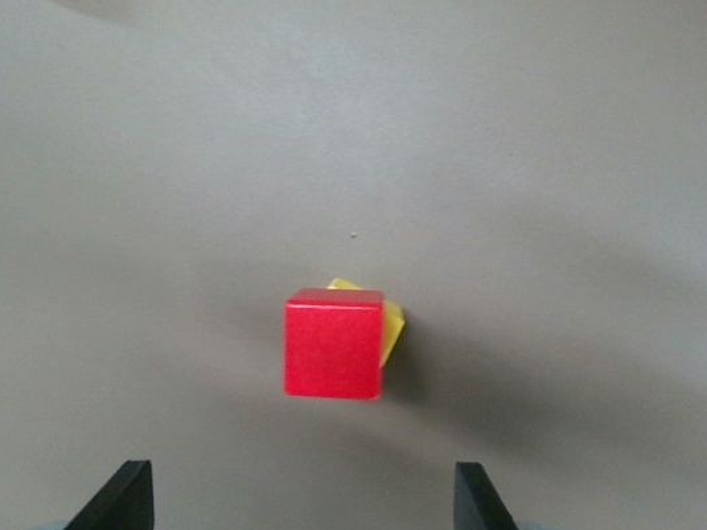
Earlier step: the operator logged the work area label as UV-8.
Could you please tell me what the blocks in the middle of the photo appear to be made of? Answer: Probably plastic or painted wood
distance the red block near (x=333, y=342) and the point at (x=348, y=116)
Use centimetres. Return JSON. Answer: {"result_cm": 16.4}
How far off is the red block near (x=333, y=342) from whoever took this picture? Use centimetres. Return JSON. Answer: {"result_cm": 24.7}
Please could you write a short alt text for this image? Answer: A red block overlapping a yellow block on a grey surface, seen from between gripper fingers.
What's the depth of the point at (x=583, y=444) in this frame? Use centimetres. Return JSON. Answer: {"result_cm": 35.6}
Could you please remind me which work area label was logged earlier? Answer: UV-8
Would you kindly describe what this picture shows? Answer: A red block sits over a partly hidden yellow one on a plain grey surface, with two dark gripper fingers at the bottom edge.
